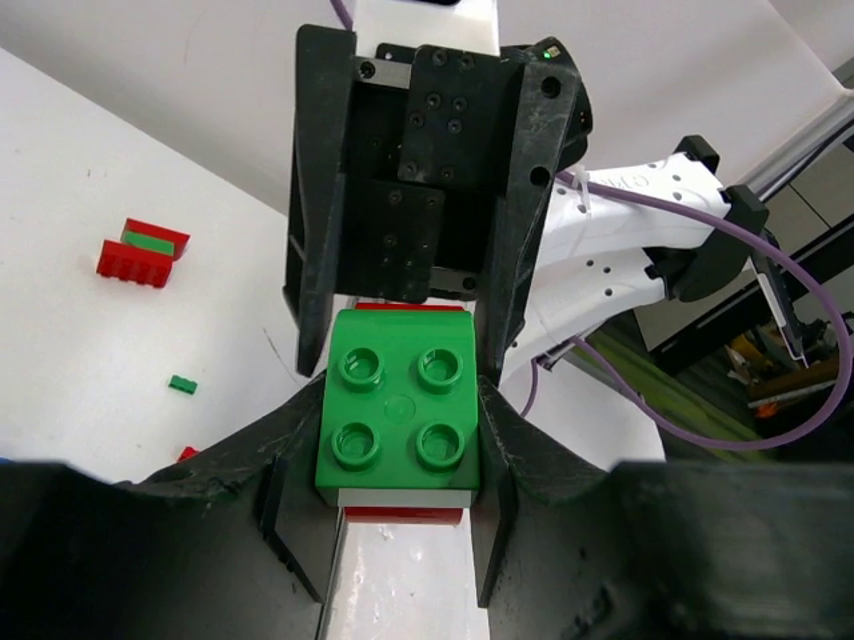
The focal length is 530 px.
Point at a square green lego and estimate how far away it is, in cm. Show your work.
Position in the image: (398, 427)
Opposite edges: (397, 311), (397, 488)
Span in the image = 488 - 311 = 177 px
Real span ≈ 3.9 cm
Distance from the camera = focal length · real span / span in the image = 530 · 3.9 / 177 = 11.7 cm
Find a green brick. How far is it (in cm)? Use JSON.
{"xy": [131, 239], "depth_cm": 53.2}
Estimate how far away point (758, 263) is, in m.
0.68
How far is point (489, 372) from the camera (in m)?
0.16
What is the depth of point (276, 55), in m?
0.65
